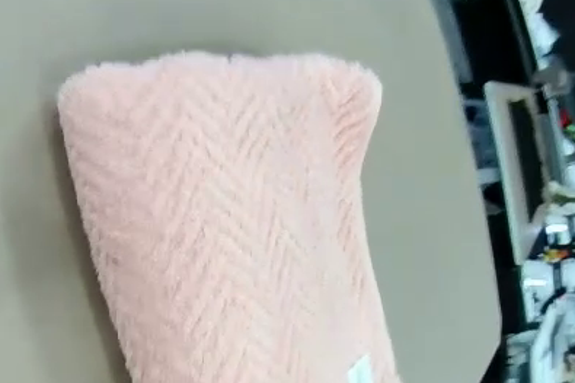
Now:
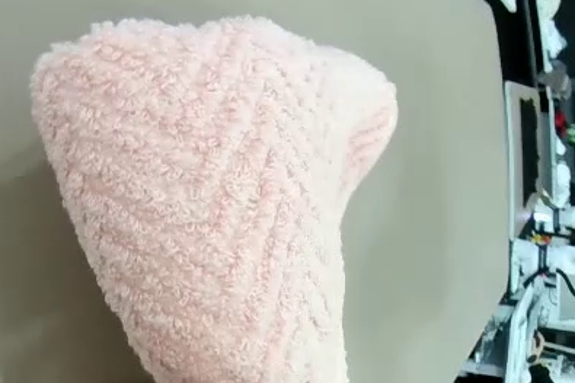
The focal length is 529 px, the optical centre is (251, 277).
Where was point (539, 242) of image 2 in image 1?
[553, 260]
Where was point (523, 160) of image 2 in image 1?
[522, 170]
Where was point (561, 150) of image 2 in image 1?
[569, 151]
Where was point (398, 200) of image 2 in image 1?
hidden
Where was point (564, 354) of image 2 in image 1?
out of view
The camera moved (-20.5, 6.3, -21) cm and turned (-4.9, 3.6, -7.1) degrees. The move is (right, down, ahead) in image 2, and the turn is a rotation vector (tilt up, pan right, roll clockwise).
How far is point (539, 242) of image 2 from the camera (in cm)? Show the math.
Same point in image 1: (553, 260)
Lens distortion: too large to triangulate
Depth ≈ 196.0 cm
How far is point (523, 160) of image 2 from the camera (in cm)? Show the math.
Same point in image 1: (522, 170)
Lens distortion: too large to triangulate
Depth ≈ 198.5 cm
